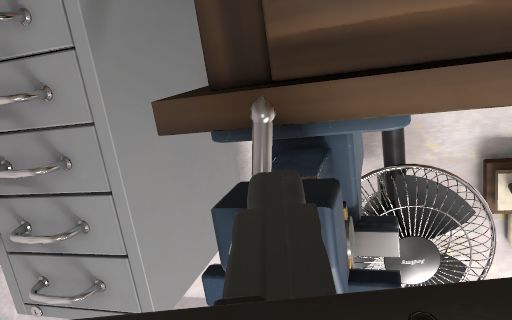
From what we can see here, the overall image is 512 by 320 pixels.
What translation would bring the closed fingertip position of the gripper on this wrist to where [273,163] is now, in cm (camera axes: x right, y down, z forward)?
(0.5, -1.1, 14.8)

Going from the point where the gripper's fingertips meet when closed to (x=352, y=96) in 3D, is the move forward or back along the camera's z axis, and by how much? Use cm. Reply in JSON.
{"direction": "forward", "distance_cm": 12.0}

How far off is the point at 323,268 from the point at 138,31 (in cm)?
55.5

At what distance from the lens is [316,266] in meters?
0.101

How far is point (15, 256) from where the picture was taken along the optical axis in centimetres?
63.4

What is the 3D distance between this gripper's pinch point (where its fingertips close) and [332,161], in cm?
18.0

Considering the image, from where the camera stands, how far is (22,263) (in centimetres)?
63.4

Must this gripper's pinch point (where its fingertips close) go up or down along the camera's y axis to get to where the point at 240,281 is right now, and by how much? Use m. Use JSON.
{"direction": "down", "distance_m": 0.017}

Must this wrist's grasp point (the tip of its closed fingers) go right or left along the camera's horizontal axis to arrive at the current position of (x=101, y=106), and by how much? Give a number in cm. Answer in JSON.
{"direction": "left", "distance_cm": 20.3}

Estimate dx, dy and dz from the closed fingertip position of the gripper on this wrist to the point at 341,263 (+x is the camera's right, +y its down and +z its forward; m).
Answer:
(0.043, 0.049, 0.077)

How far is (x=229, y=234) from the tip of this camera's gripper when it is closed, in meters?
0.090

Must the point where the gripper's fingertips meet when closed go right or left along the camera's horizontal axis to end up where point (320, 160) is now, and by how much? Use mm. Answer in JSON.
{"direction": "right", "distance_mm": 40}

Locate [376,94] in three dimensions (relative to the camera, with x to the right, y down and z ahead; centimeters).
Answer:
(8.4, -4.6, 27.8)

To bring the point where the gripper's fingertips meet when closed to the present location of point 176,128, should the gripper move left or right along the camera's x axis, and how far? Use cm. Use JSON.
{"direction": "left", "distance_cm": 7.6}

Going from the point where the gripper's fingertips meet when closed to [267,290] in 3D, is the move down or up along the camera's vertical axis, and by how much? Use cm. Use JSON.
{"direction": "down", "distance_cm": 1.8}

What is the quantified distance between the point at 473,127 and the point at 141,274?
2.118 feet

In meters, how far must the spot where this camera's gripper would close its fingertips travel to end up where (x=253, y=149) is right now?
0.040

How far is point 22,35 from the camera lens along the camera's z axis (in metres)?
0.506

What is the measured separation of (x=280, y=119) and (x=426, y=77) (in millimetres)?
106

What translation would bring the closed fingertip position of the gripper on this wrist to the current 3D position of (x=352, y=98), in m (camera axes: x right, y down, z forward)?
(0.060, -0.057, 0.121)
